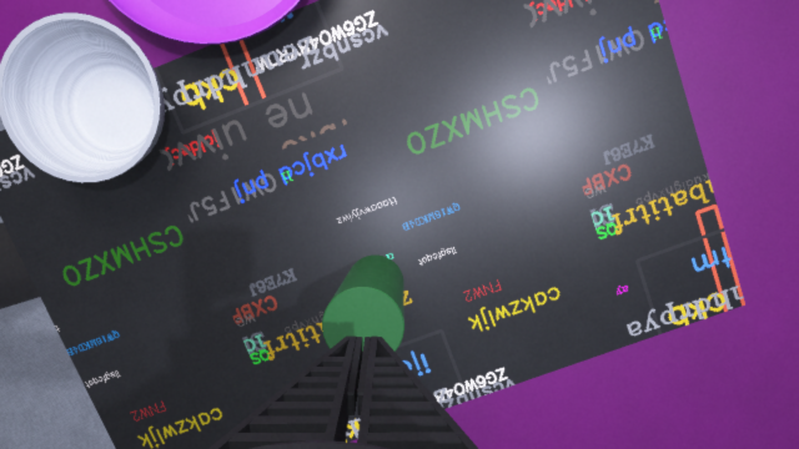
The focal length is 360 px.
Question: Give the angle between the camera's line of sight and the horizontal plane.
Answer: About 84°

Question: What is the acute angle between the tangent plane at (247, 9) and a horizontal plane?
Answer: About 0°

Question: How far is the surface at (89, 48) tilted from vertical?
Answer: About 39°

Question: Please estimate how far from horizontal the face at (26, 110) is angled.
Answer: About 62°

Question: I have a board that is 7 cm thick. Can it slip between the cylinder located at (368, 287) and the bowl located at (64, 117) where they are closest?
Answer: Yes

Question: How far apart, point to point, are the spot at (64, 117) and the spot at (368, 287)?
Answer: About 21 cm

